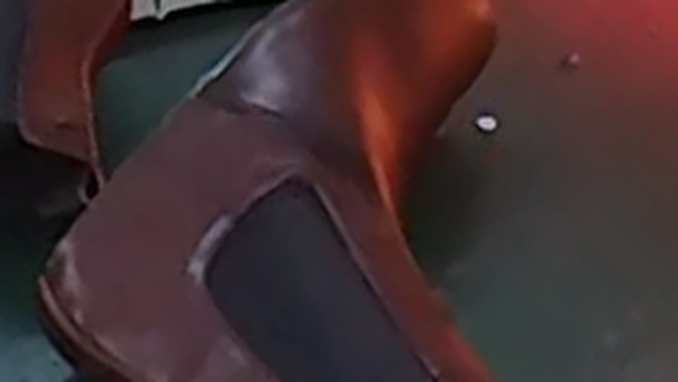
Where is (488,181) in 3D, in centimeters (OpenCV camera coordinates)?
(6.7, -0.4, 73.0)

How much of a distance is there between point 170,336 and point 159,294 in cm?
1.6

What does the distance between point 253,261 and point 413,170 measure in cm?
12.7

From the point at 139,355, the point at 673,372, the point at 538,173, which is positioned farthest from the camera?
the point at 538,173

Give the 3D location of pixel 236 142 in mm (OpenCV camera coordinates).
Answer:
(-38, -18, 598)

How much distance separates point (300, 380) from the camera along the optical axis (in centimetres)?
56.9

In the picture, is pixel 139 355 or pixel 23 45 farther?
pixel 23 45

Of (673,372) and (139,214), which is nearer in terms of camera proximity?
(139,214)

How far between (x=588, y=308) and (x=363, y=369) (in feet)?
0.477

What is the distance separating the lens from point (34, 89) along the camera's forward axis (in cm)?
66.5

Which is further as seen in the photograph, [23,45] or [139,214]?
[23,45]

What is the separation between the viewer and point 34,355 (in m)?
0.647

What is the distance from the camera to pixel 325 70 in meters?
0.622

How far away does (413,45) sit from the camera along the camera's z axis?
67.9 centimetres

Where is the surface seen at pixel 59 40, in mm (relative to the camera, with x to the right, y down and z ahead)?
(-118, -64, 686)

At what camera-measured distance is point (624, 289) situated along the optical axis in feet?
2.280

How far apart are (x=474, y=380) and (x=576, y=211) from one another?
0.154 metres

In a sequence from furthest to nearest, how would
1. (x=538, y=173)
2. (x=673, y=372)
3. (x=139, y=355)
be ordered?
(x=538, y=173), (x=673, y=372), (x=139, y=355)

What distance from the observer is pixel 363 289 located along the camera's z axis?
1.945ft

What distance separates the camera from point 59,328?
58.7 centimetres

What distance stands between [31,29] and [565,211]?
0.245 meters

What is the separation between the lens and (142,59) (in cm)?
80.5

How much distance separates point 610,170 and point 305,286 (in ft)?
0.729
